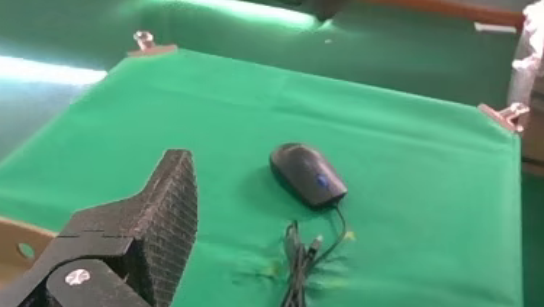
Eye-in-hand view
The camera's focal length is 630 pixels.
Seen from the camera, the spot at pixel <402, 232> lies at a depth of 553mm.
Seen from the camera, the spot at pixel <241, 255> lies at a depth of 536mm.
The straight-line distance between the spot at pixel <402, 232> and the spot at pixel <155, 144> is 268mm.
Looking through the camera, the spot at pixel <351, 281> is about 513mm away.
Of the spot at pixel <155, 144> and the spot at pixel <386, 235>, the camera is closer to the spot at pixel <386, 235>.
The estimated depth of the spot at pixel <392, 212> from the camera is 572mm.
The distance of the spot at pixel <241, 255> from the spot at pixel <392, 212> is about 142mm.
